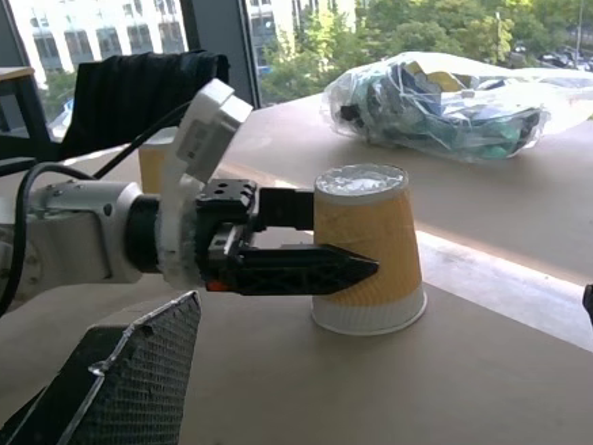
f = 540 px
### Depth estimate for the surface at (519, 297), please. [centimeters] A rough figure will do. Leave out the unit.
33

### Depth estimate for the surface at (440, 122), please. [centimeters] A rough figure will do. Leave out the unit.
55

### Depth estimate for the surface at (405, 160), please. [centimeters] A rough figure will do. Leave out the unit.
59

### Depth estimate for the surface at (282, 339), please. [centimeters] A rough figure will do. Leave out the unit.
32

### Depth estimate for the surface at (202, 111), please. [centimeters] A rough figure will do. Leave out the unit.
29

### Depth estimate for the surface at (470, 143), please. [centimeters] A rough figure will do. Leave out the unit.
54

